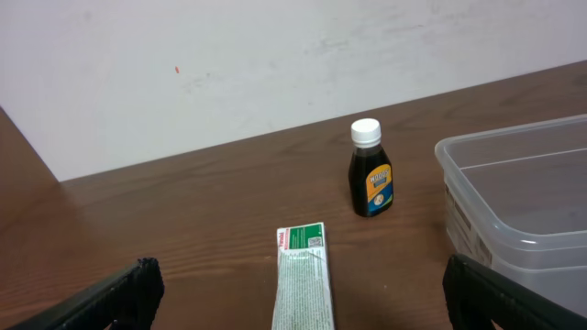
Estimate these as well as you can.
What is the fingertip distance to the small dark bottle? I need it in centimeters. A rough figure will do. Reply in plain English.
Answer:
Estimated at 24 cm.
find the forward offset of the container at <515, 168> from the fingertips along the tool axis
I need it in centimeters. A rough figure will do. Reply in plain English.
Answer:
Estimated 18 cm.
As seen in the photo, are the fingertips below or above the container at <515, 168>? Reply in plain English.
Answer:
In the photo, the fingertips are below the container at <515, 168>.
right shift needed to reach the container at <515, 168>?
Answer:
Yes.
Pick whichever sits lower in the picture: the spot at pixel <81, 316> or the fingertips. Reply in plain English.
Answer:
In the picture, the spot at pixel <81, 316> appears lower than the fingertips.
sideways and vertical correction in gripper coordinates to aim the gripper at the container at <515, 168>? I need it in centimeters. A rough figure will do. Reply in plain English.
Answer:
Shift 21 cm to the right and 5 cm down.
